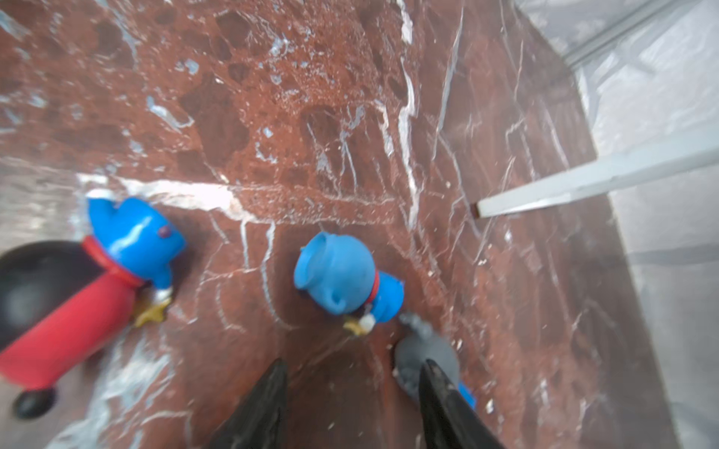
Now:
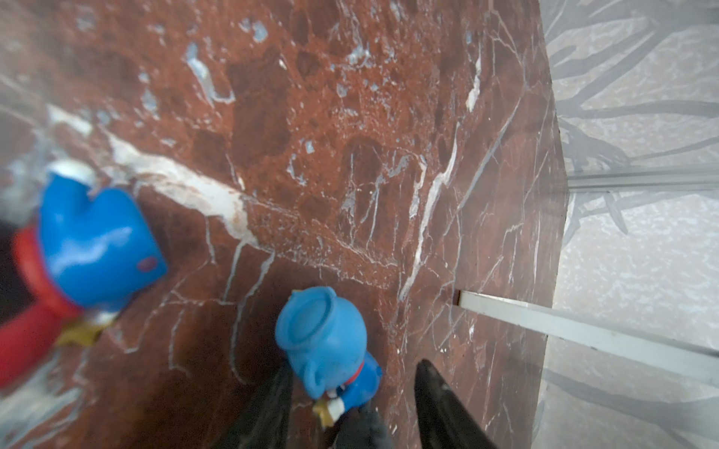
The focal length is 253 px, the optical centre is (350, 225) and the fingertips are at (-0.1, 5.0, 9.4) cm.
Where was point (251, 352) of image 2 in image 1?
[286, 302]
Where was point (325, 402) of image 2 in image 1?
[357, 320]
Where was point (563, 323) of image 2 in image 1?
[578, 173]
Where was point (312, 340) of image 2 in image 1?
[319, 270]
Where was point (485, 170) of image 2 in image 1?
[452, 87]
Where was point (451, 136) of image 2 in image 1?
[399, 72]
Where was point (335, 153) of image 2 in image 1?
[292, 128]
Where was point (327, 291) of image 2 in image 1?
[323, 233]
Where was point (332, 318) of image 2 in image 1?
[329, 248]
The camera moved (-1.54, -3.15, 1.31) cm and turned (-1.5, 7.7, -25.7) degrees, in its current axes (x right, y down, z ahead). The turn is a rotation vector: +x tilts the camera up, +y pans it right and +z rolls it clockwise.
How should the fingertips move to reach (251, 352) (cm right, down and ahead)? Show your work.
Same point in image 1: (286, 302)
Lens distortion: small
With the camera's turn undone = (286, 302) rotated by (1.5, -7.7, 25.7) degrees = (222, 254)
Shift in y = 254 − 352 = -98 px
Pixels from centre = 254 − 225 = 29 px
Depth = (focal length × move down − pixels from centre × move ahead) ÷ shift = (253 × (-3.15) − 29 × 1.31) ÷ (-98) = (-796.95 − 37.99) ÷ (-98) = -834.94 ÷ (-98) = 8.5 cm
Right of the camera ≈ -3.3 cm
Down from the camera ≈ 4.0 cm
Offset = (right, down, depth) − fingertips = (-3.3, 4.0, 8.5) − (-0.1, 5.0, 9.4) = (-3.2, -1.0, -0.9) cm
Would the fingertips close on that exact spot? maybe
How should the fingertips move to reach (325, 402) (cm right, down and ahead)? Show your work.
Same point in image 1: (357, 320)
Lens distortion: small
With the camera's turn undone = (357, 320) rotated by (1.5, -7.7, 25.7) degrees = (283, 300)
Shift in y = 300 − 402 = -102 px
Pixels from centre = 300 − 225 = 75 px
Depth = (focal length × move down − pixels from centre × move ahead) ÷ shift = (253 × (-3.15) − 75 × 1.31) ÷ (-102) = (-796.95 − 98.25) ÷ (-102) = -895.2 ÷ (-102) = 8.8 cm
Right of the camera ≈ -0.8 cm
Down from the camera ≈ 5.7 cm
Offset = (right, down, depth) − fingertips = (-0.8, 5.7, 8.8) − (-0.1, 5.0, 9.4) = (-0.7, 0.7, -0.6) cm
Would the fingertips close on that exact spot? yes
